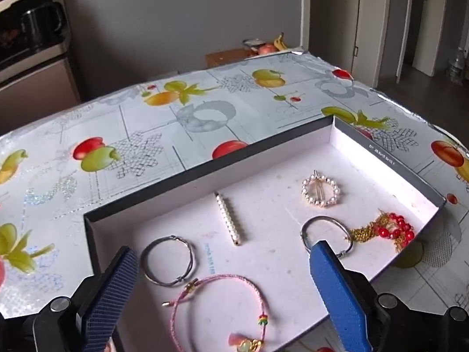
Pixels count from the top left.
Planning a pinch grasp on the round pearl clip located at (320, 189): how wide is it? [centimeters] Looks like 4.0 centimeters.
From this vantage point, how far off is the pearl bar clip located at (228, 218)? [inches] It's about 9.6 inches away.
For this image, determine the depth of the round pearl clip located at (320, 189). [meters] Roughly 0.265 meters.
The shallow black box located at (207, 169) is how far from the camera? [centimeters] 25.9 centimeters, roughly.
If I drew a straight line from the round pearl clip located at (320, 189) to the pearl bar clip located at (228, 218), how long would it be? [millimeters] 100 millimeters
